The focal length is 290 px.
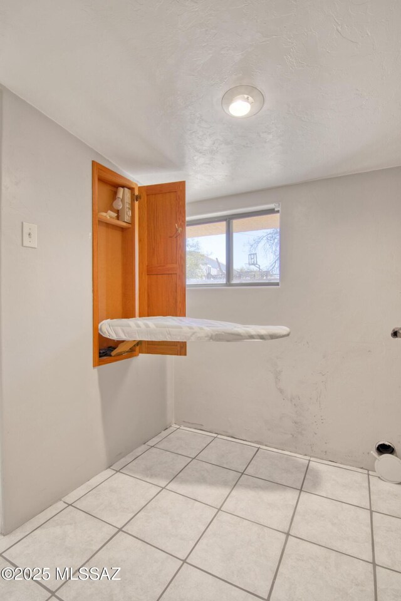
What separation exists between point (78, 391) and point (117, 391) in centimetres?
41

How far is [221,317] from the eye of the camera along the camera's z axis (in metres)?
2.82

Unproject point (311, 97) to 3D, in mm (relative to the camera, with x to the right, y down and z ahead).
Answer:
(558, -1021, 1468)

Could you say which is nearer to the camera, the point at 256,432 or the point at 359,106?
the point at 359,106

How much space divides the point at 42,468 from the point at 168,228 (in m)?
1.81

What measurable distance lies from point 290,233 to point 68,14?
6.49 ft

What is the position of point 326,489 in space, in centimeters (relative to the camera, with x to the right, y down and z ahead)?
(85, 127, 197)

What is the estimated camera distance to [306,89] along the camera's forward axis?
55.5 inches

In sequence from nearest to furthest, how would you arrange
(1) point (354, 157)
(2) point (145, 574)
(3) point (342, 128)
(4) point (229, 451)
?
(2) point (145, 574) → (3) point (342, 128) → (1) point (354, 157) → (4) point (229, 451)

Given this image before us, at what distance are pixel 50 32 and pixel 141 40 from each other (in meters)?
0.35

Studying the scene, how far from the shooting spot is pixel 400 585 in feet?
4.18

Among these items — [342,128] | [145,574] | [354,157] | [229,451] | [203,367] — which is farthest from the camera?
[203,367]

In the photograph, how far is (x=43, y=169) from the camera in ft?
5.57

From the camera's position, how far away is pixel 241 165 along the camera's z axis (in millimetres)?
2229

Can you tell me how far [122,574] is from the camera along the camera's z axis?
1.31 metres

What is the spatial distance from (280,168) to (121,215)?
1.30m

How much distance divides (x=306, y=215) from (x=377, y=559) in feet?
7.32

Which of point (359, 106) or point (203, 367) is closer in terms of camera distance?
point (359, 106)

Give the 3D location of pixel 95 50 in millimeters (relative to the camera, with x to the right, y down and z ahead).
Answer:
(-436, -1039, 1214)

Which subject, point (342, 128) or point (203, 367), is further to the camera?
point (203, 367)

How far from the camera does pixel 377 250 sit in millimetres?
2227

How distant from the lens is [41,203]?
170 cm

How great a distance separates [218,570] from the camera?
133 centimetres
